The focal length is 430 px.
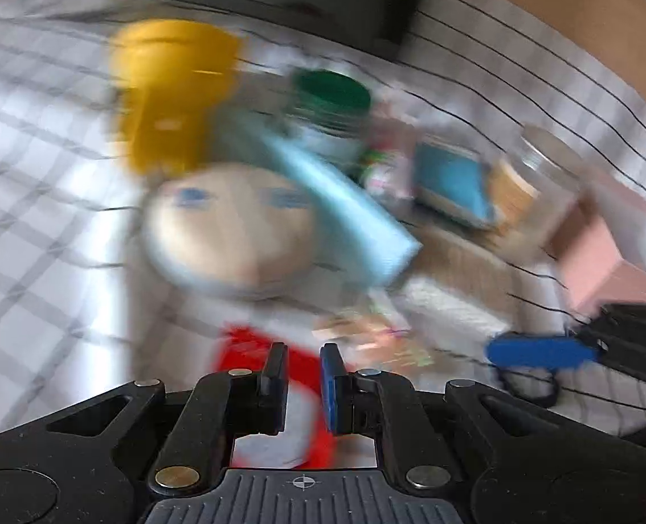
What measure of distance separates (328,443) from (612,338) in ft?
0.478

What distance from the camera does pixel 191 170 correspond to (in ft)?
0.901

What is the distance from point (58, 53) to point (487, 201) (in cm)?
39.5

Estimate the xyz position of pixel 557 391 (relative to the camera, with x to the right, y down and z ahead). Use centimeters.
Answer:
(16.6, 9.2, 26.1)

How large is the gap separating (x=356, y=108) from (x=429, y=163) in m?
0.094

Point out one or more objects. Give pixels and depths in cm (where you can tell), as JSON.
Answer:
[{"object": "green-lidded jar", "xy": [332, 103], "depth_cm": 27.4}, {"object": "red soft packet", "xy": [244, 353], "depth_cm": 21.8}, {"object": "pink box", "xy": [632, 251]}, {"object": "yellow cup", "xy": [170, 97], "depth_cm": 23.8}, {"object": "glass jar", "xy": [540, 171]}, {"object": "blue box", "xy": [452, 182], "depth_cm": 33.3}]

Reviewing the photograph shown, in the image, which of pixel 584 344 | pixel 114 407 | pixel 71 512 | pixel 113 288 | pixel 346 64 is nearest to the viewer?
pixel 71 512

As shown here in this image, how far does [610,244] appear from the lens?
305 mm

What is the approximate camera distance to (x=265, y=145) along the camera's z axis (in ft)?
0.942

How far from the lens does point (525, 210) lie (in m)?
0.313

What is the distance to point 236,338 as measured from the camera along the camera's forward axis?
0.730ft

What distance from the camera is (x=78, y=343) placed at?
0.190 meters

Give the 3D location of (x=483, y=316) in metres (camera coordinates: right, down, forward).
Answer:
(0.104, 0.036, 0.263)

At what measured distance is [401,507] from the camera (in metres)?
0.056

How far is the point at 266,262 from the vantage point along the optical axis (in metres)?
0.223

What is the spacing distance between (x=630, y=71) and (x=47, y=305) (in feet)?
2.156

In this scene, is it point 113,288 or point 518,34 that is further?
point 518,34

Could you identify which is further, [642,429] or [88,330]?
[642,429]
